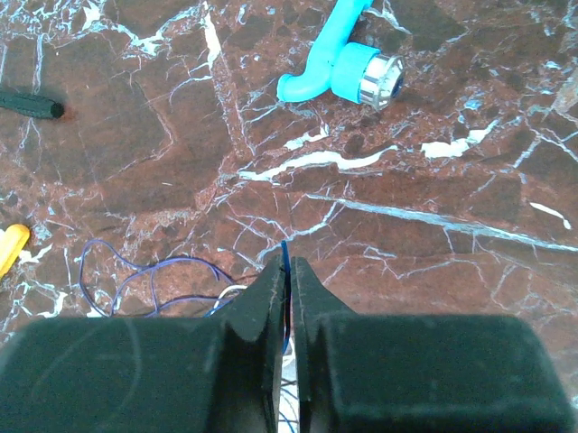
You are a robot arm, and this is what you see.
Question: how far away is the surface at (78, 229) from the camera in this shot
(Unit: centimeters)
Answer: 32.4 centimeters.

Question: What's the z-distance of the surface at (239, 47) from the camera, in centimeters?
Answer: 28.6 centimeters.

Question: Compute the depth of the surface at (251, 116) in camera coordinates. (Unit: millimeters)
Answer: 287 millimeters.

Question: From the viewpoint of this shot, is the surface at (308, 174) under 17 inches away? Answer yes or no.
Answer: Yes.

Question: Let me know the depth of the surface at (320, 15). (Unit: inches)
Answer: 10.7 inches.

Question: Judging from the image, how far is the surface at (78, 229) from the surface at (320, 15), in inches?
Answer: 11.0 inches.

